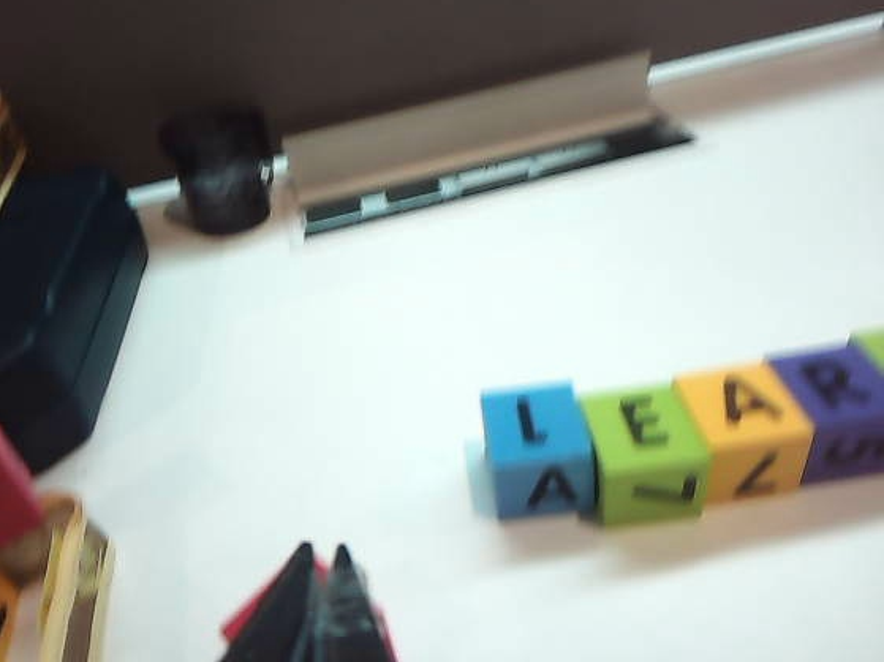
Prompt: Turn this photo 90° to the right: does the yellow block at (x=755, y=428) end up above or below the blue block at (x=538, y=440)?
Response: Below.

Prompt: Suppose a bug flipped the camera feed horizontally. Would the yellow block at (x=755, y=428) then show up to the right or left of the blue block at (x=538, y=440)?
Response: Left.

